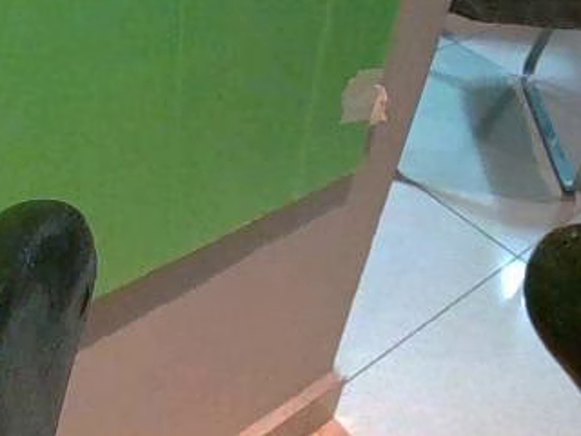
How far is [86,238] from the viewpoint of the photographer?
0.096 meters

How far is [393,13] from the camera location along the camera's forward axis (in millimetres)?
496

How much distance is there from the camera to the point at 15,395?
7.3cm

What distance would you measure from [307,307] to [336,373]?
0.175m

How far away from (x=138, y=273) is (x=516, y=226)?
33.05 inches

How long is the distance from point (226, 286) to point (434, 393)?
0.472 m

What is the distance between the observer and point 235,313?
61.6 cm

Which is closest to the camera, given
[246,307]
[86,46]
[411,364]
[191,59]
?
[86,46]

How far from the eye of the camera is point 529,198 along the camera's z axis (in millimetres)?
1223

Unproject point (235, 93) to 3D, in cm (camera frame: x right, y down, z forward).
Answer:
(-3.3, -7.3, 43.3)

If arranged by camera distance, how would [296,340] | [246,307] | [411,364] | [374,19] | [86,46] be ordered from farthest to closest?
[411,364] → [296,340] → [246,307] → [374,19] → [86,46]

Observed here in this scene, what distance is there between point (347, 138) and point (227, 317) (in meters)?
0.182

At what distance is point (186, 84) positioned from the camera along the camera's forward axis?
40.1 cm

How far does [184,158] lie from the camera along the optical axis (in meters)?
0.435

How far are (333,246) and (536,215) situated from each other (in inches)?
24.96

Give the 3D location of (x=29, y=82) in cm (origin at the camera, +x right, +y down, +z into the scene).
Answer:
(-11.9, -6.2, 33.3)

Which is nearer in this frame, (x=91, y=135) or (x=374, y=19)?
(x=91, y=135)

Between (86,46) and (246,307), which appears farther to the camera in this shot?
(246,307)

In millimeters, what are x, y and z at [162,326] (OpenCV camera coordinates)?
(-96, 80, 547)

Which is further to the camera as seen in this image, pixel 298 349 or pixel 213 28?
pixel 298 349

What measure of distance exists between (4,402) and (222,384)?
25.00 inches

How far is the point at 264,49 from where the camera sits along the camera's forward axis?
0.429 meters

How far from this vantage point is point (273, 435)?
81.8cm
